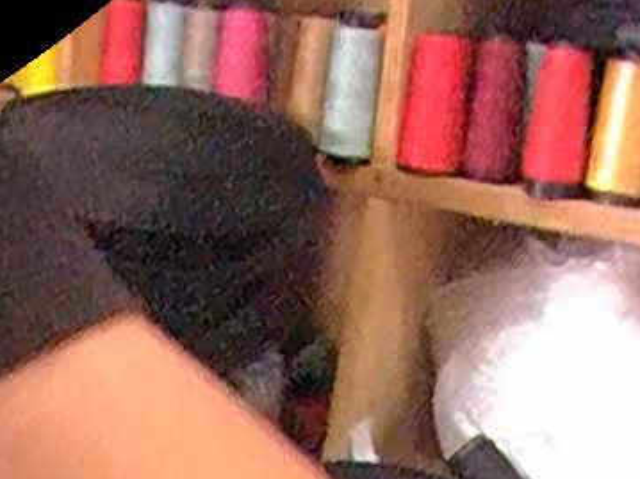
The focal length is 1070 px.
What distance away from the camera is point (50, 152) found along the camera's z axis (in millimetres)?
1028

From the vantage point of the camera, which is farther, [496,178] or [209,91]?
[209,91]

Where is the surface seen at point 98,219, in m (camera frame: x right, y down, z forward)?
(-0.209, -0.019, 1.008)

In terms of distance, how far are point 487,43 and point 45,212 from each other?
18.16 inches

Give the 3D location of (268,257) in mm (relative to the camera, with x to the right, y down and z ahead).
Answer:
(-44, 15, 911)

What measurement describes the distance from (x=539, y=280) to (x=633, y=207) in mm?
102

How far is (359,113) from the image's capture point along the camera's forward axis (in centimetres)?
84.5

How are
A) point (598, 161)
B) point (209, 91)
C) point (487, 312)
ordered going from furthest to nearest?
point (209, 91) → point (487, 312) → point (598, 161)

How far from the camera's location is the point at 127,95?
39.29 inches

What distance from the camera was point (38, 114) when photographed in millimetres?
1033

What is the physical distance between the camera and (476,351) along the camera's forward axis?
86.9cm

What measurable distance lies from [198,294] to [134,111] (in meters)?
0.183

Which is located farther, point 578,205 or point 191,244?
point 191,244

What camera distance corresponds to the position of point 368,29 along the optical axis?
83.4 centimetres

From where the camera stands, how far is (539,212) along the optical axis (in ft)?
2.637

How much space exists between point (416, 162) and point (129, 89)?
29.6 centimetres

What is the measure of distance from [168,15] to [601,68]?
1.345ft

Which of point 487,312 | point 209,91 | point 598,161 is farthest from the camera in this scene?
point 209,91

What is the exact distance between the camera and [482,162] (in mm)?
827

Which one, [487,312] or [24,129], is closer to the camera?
[487,312]

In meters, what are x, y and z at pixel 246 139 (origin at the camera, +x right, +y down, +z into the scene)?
(-0.063, -0.086, 0.924)

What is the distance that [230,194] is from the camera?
3.065 feet

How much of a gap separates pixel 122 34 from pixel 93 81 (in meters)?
0.052
